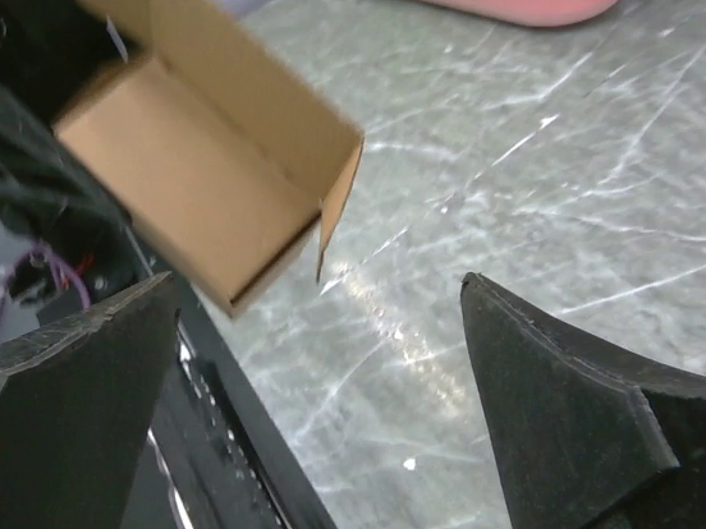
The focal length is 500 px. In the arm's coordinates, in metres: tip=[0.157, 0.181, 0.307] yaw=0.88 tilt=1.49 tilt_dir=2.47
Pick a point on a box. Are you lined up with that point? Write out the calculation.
Box: at (228, 161)
Going straight down, the gripper lands at: (428, 465)
Gap right in the picture ≈ -0.051 m
Gap up in the picture ≈ 0.080 m
Picture right, in the arm's axes = (cos(yaw), sin(yaw)) = (cos(0.88), sin(0.88)) = (0.637, 0.771)
Picture up, in the arm's axes = (-sin(yaw), cos(yaw)) = (-0.771, 0.637)
Move = gap right × picture right + gap up × picture up = -0.051 × (0.637, 0.771) + 0.080 × (-0.771, 0.637) = (-0.094, 0.012) m
Target = tip + move = (0.157, 0.181) + (-0.094, 0.012) = (0.063, 0.193) m
Distance to move = √((-0.094)² + 0.012²) = 0.095 m
Lined up (within 0.02 m)? 0.095 ≥ 0.02, so no
